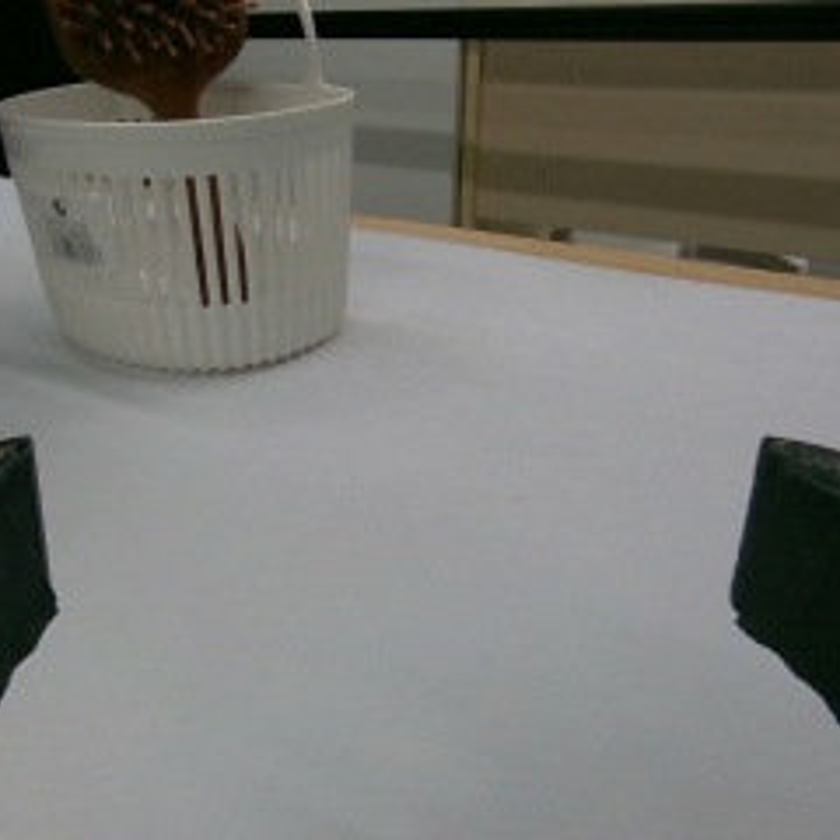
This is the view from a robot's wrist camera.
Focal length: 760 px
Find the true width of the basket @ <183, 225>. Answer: about 136mm
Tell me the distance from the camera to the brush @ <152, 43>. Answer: about 312mm
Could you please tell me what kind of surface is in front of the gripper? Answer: A plain, pale tabletop.
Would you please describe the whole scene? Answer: A white slatted plastic basket with a brown bristled brush in it stands at the left of a mostly empty, pale tabletop. Two dark gripper fingers show at the left and right edges of the photo. Behind the table there are striped panels in grey and brown tones.
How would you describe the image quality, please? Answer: The image is somewhat soft and grainy, with dim, muted lighting.
